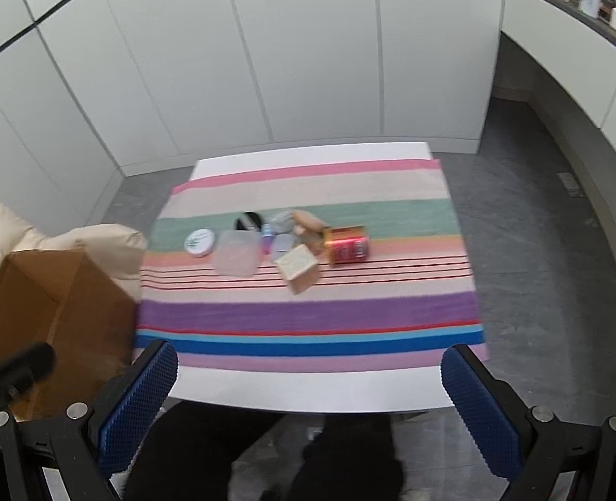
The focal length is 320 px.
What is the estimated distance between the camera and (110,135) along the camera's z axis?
1303 mm

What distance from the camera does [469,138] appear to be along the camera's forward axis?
1169 millimetres

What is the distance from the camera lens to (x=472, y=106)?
103.7 cm

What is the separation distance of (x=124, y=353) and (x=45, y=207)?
40.61 inches

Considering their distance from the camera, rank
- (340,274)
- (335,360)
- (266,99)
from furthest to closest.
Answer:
(266,99)
(340,274)
(335,360)

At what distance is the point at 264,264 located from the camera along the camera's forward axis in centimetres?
54.1

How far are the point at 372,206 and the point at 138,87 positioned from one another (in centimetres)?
115.0

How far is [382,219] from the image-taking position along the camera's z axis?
0.556 metres

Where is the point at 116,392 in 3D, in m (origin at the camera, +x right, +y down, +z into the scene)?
(-0.056, 0.041, 0.074)

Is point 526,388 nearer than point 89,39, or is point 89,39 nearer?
point 526,388

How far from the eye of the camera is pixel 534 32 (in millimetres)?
557

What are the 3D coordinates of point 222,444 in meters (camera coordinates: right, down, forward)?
(-0.135, 0.306, 0.425)

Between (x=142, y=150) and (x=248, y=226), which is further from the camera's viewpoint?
(x=142, y=150)

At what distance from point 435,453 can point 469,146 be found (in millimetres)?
1183

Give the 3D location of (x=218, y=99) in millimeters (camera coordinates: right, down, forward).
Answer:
(-359, -608, 1143)

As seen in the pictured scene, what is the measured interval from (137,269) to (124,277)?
0.187 feet

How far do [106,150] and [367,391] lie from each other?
166.4cm

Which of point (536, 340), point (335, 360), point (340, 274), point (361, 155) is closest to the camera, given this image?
point (335, 360)

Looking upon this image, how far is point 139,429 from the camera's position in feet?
0.251

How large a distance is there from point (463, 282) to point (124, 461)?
50.2cm

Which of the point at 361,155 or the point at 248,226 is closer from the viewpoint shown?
the point at 248,226

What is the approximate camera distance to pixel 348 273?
1.666 feet

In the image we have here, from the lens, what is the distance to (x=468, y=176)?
3.849 ft
